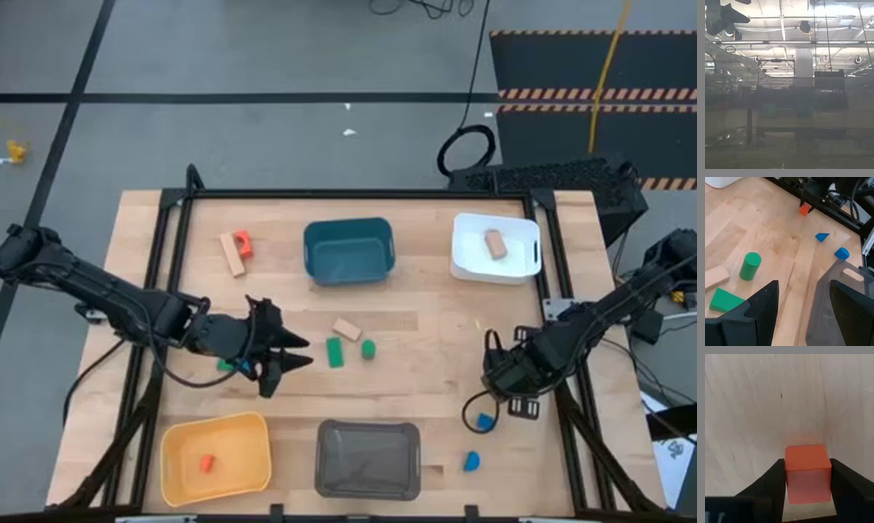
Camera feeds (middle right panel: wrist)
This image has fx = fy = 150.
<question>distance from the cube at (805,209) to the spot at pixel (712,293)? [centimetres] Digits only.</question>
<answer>38.6</answer>
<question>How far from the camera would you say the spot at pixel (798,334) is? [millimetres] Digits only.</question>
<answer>290</answer>
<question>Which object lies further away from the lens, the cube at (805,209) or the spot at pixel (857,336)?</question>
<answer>cube at (805,209)</answer>
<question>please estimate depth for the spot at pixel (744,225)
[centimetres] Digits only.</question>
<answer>38.6</answer>
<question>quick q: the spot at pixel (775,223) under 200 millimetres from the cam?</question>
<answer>No.</answer>
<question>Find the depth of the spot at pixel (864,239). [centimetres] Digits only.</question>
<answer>61.8</answer>
